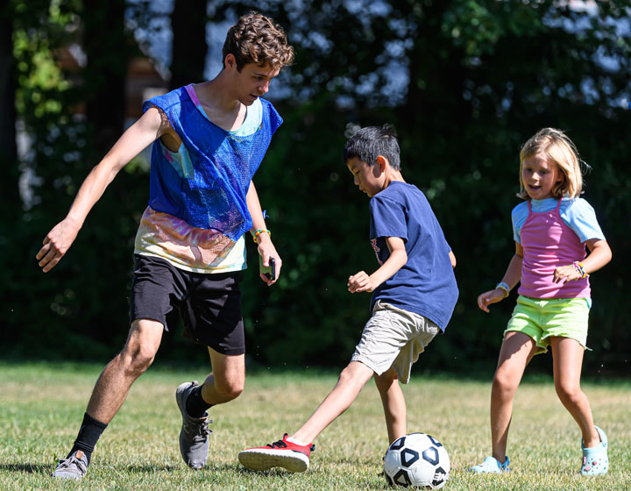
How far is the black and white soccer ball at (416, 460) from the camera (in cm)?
836.7
